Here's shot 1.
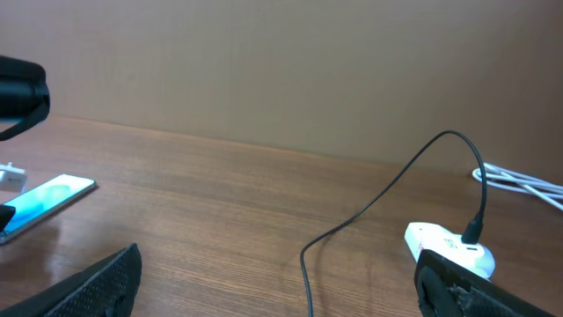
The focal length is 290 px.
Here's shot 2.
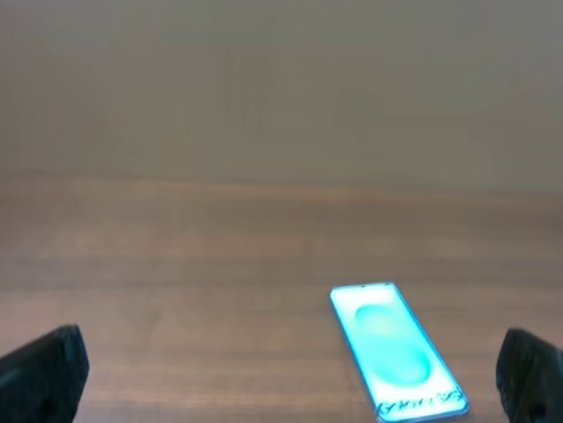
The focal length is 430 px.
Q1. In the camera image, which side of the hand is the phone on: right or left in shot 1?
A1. left

